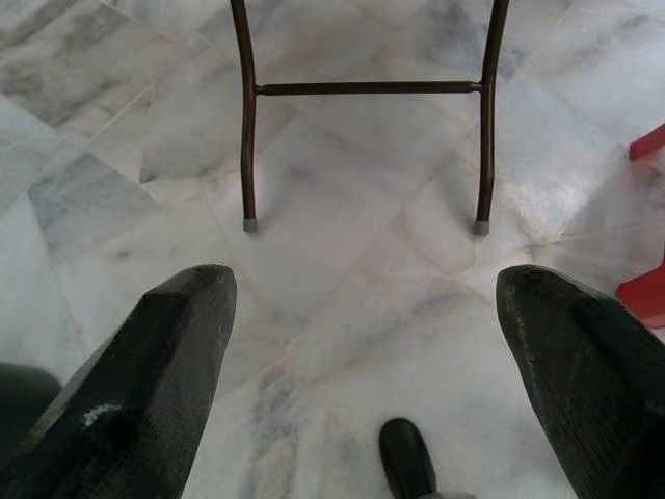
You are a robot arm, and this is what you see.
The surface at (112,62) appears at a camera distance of 920mm.
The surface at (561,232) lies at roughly 716mm from the camera.
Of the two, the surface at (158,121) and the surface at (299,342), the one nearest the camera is the surface at (299,342).
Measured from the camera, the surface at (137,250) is 798mm away.
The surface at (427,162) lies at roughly 781mm from the camera.
